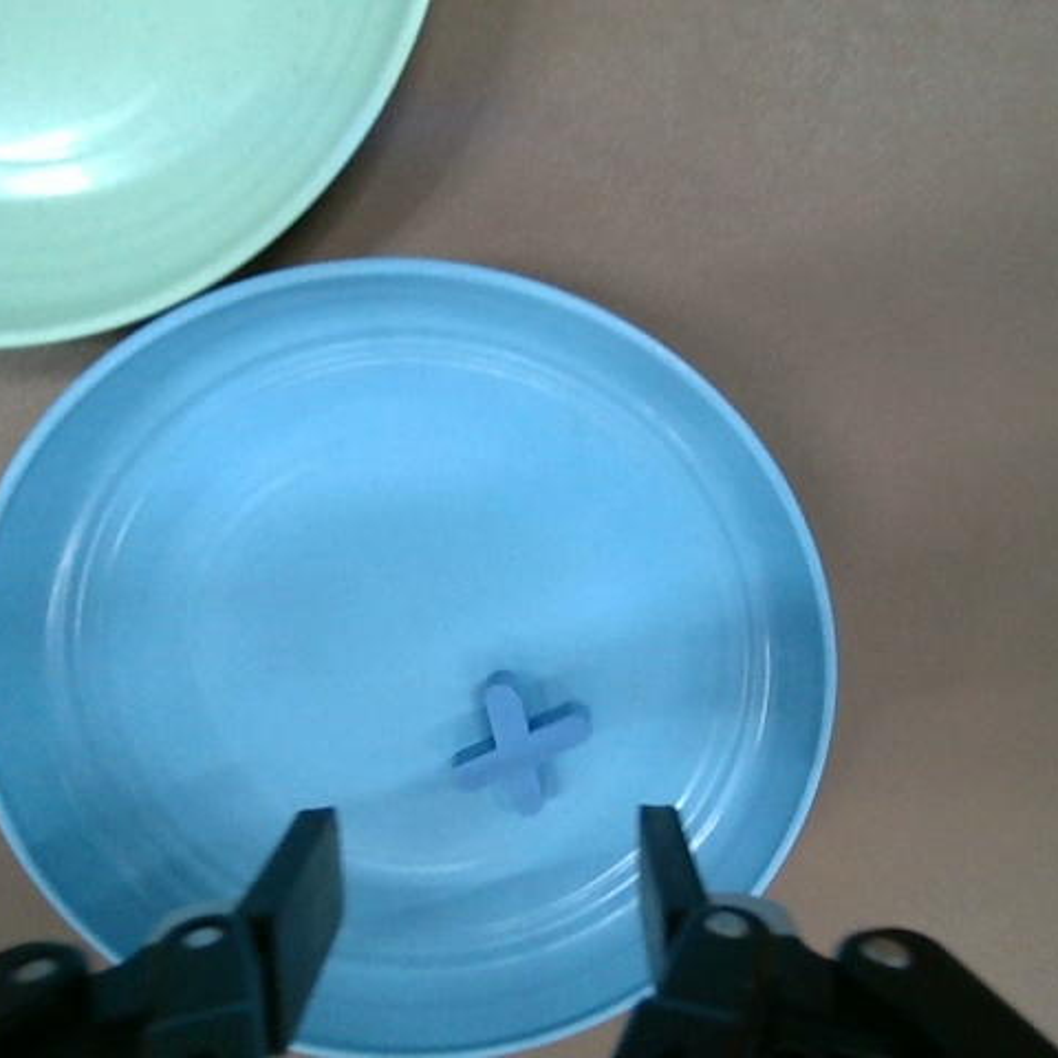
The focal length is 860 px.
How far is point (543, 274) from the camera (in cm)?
20.1
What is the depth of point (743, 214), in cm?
20.0
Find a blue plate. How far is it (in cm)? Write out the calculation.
Position in the image: (395, 541)
Opposite edges: (9, 471), (794, 837)
Span in the image = √((794 − 9)² + (837 − 471)²) = 866 px
True span ≈ 19.4 cm
Depth = focal length × true span / span in the image = 860 × 19.4 / 866 = 19.3 cm
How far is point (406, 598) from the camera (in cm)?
20.8
